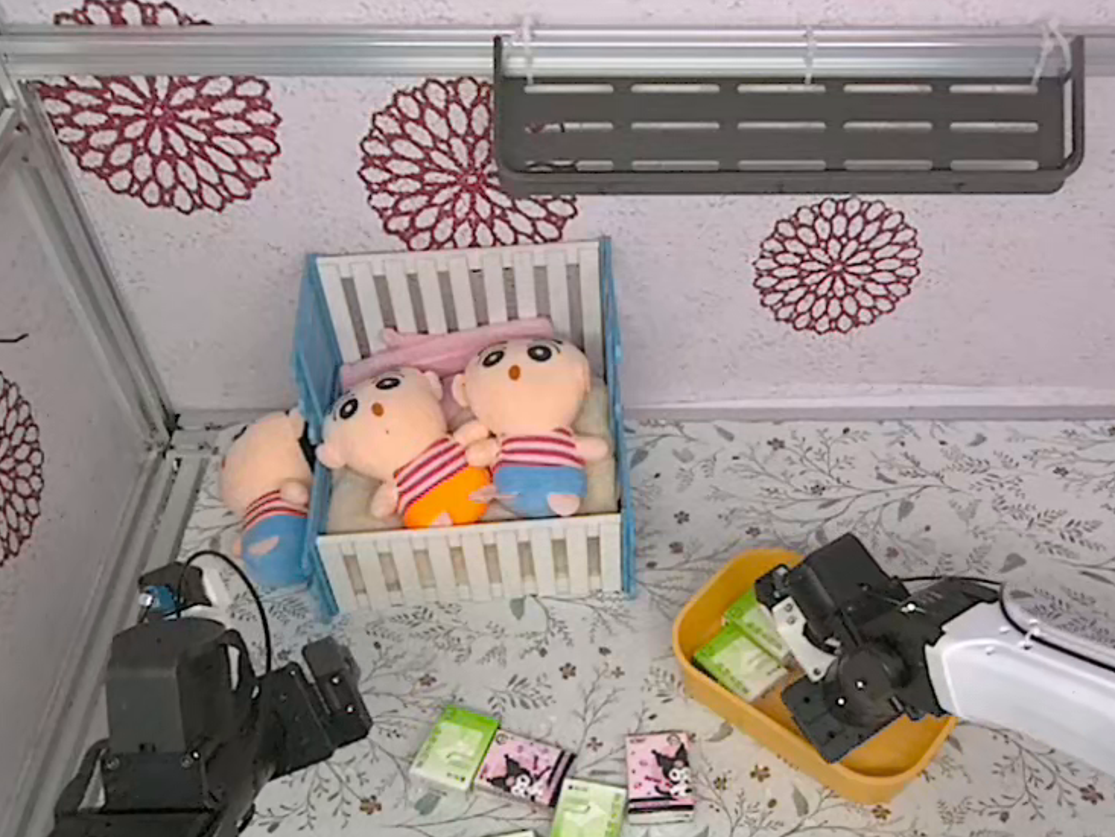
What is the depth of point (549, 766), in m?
0.947
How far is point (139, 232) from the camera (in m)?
1.103
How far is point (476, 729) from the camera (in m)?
0.963
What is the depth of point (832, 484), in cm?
118.6
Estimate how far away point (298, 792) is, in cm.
96.4
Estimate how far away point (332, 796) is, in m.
0.962
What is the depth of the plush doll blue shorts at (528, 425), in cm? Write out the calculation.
Physical span ≈ 16.7 cm
Opposite edges: (512, 336), (544, 514)
Span in pixels = √((544 - 512)² + (514 - 336)²) = 181 px
Focal length ≈ 1130 px
Depth = focal length · physical span / span in pixels = 1130 · 16.7 / 181 = 104.3 cm
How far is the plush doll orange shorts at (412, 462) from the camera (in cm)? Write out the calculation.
Physical span ≈ 11.0 cm
Opposite edges: (370, 504), (454, 420)
Span in pixels = √((454 - 370)² + (504 - 420)²) = 119 px
Depth = focal length · physical span / span in pixels = 1130 · 11.0 / 119 = 104.5 cm
